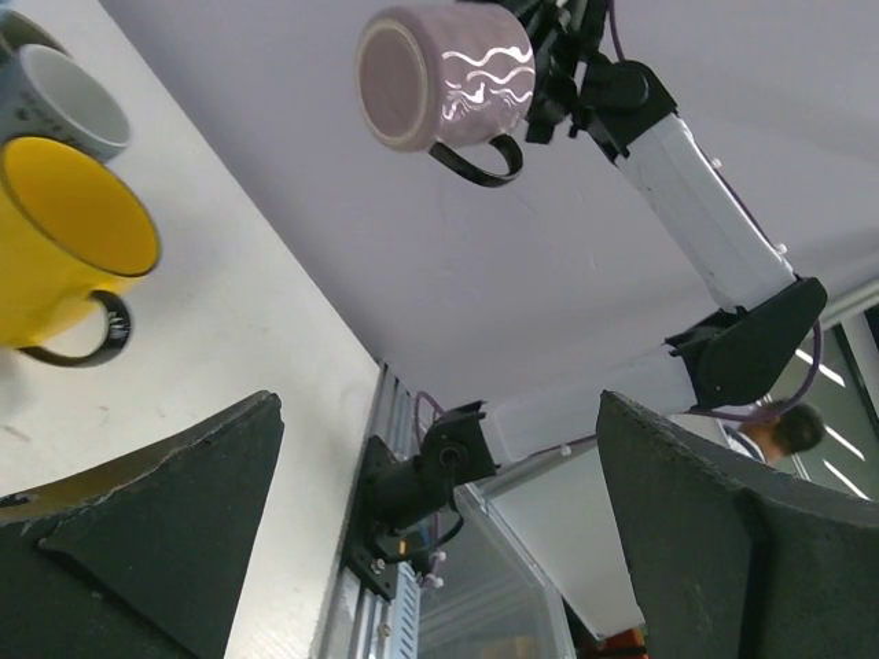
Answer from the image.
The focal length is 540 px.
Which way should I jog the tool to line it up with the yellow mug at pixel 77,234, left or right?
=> left
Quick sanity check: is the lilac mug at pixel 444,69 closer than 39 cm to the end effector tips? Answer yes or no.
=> yes
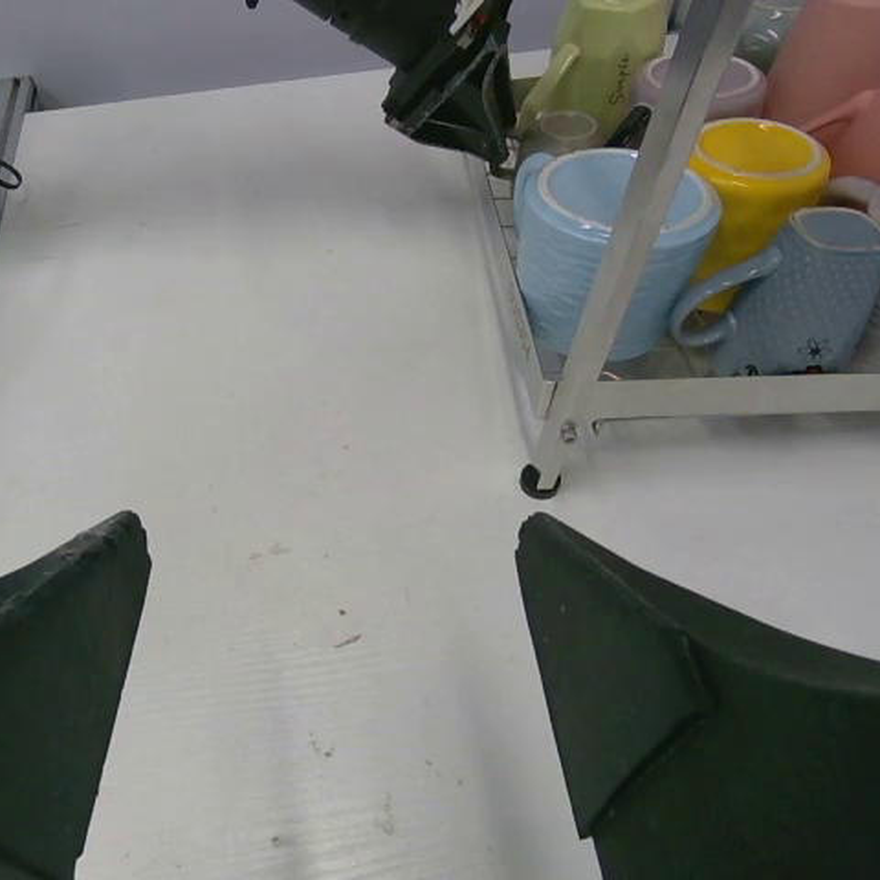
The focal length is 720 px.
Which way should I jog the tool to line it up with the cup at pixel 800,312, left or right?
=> right
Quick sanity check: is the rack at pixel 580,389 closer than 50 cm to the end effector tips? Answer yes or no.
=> yes
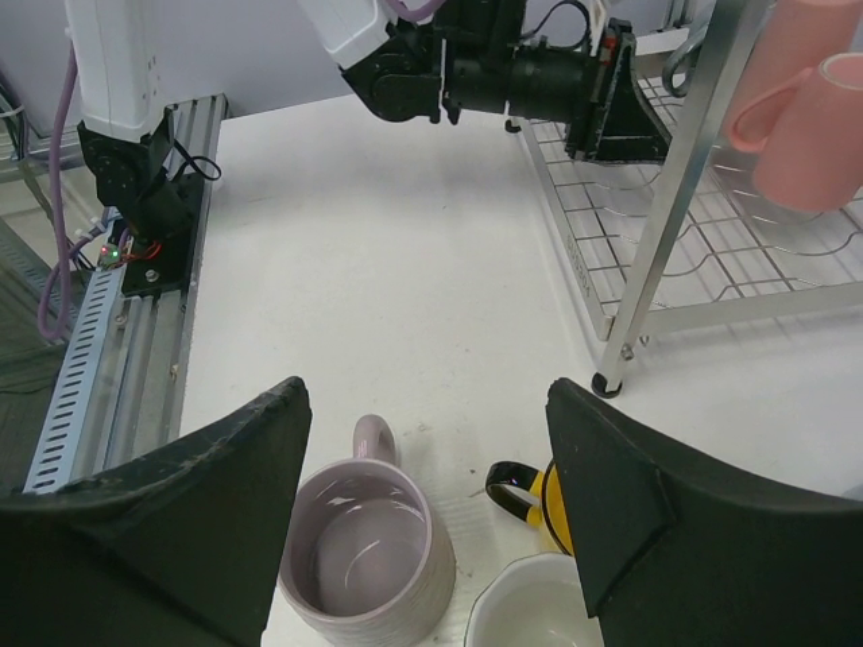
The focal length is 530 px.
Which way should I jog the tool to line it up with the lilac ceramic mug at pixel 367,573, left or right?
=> left
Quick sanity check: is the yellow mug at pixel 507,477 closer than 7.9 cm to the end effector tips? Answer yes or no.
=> no
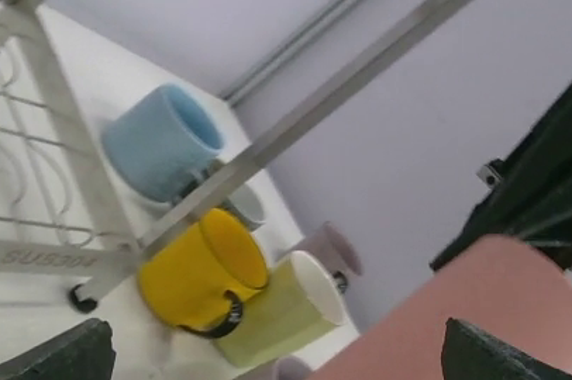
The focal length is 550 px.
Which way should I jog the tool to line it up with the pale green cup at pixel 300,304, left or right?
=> right
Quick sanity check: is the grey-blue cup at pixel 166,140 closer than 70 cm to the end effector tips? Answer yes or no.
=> yes
